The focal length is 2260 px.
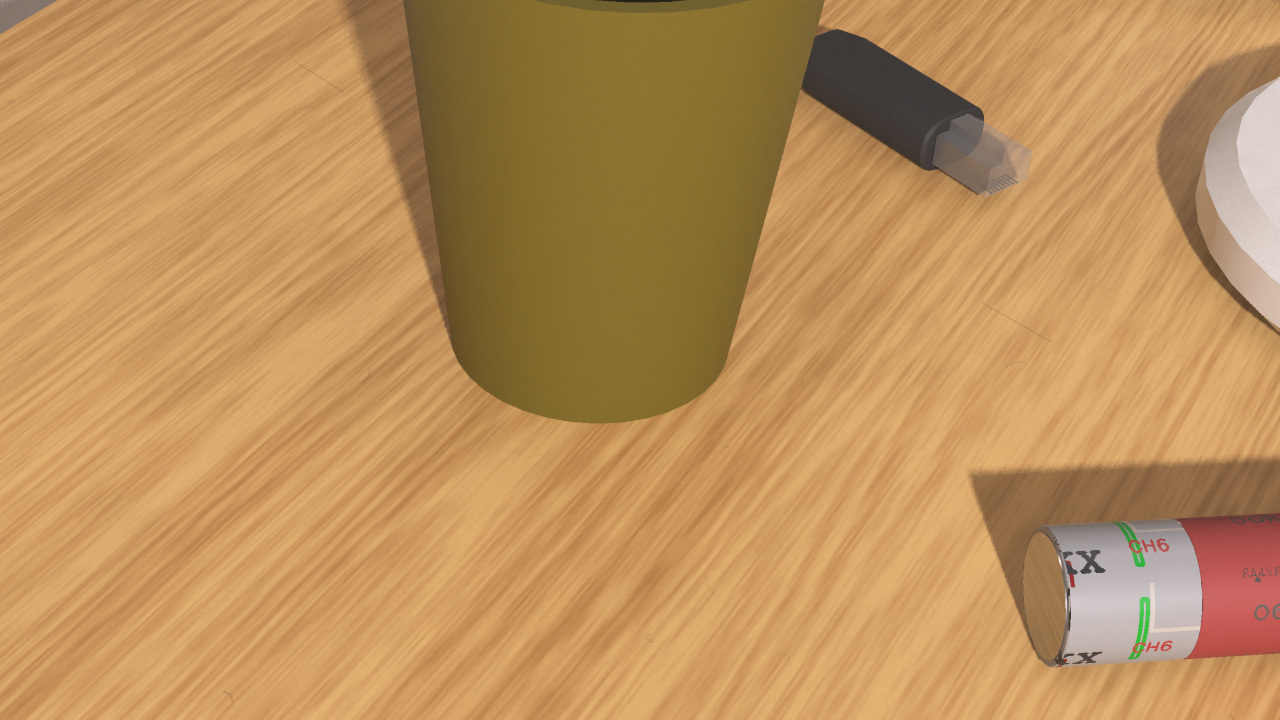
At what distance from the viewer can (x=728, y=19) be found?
324 mm

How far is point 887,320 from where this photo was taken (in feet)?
1.330

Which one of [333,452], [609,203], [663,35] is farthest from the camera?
[333,452]

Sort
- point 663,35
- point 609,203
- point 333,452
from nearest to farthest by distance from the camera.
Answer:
point 663,35
point 609,203
point 333,452

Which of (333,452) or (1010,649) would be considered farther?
(333,452)

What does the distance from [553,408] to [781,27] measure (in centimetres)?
7.9

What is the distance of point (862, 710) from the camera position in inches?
12.93

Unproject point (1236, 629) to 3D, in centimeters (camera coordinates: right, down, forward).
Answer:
(8.7, 3.9, 33.0)

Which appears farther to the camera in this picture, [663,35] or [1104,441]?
[1104,441]

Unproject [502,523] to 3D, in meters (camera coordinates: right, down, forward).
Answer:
(-0.022, 0.026, 0.356)

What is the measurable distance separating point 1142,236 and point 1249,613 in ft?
0.394

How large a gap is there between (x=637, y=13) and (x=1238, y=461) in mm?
135

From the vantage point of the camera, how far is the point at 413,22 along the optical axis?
0.343 meters

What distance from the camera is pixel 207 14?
1.565 ft

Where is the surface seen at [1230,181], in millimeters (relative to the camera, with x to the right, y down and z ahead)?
(110, -33, 420)

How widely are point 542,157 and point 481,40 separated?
0.068 feet

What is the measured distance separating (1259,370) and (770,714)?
0.127 meters

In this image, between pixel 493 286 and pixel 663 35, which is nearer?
pixel 663 35

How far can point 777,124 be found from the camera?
35.1cm

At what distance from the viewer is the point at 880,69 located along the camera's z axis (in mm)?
453

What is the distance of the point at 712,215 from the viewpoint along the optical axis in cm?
35.2

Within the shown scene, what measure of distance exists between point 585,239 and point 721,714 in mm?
76

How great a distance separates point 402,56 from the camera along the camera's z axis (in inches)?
18.44
